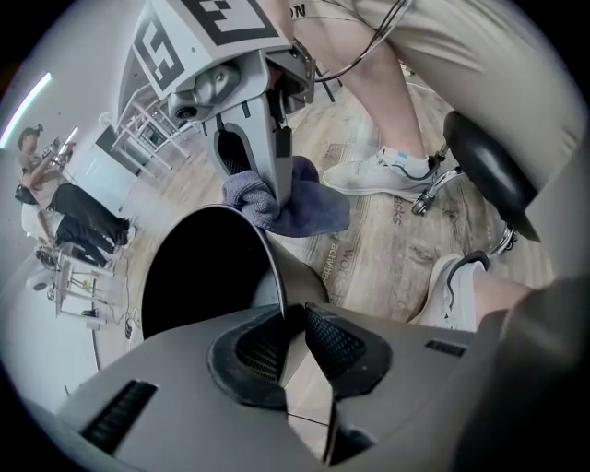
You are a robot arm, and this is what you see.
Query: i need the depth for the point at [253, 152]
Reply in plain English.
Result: The camera sees the point at [253, 152] at a depth of 10.0cm.
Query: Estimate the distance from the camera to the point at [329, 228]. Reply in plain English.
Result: The point at [329, 228] sits 15.4cm from the camera.
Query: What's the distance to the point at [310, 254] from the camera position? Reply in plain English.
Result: The point at [310, 254] has a depth from the camera of 35.1cm.
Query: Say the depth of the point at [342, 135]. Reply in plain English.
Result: The camera depth at the point at [342, 135] is 49.4cm.
